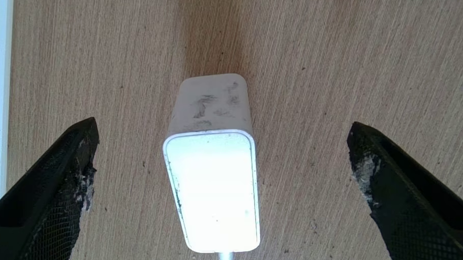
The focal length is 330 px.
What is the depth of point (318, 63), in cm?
14.1
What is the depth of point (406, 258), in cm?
8.1
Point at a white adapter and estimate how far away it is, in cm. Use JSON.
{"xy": [210, 158], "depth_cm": 10.5}
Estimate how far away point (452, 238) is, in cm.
6.7
